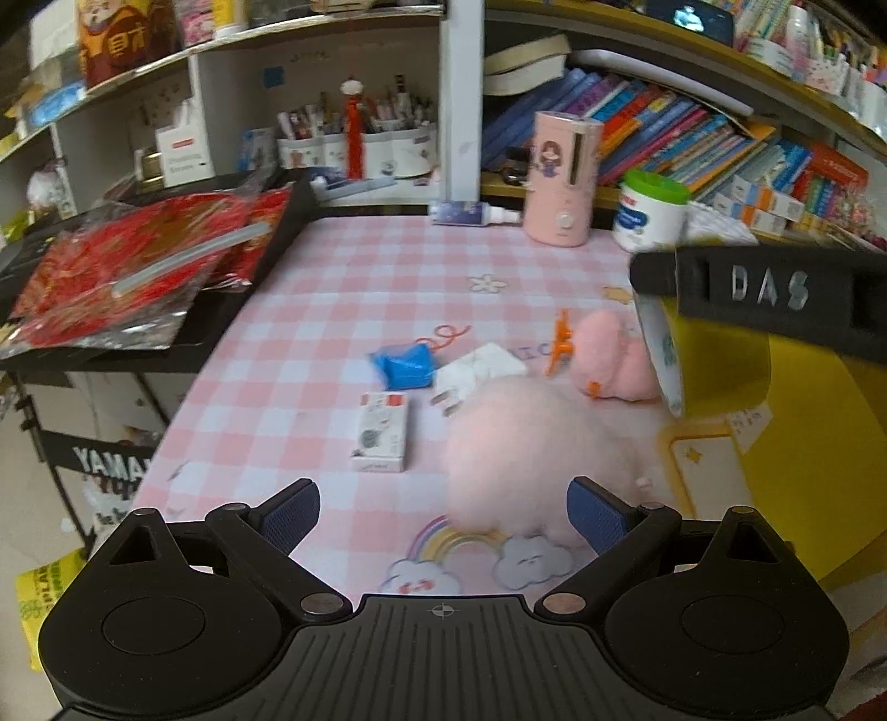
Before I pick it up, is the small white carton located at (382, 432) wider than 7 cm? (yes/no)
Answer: No
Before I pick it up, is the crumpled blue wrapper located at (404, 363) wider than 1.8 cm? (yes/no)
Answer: Yes
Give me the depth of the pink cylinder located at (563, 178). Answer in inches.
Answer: 16.7 in, roughly.
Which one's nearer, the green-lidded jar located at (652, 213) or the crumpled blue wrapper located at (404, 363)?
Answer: It's the crumpled blue wrapper.
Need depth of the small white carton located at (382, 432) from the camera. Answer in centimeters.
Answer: Approximately 25.5 cm.
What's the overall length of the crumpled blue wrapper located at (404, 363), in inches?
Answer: I'd put the crumpled blue wrapper located at (404, 363) at 1.7 in.
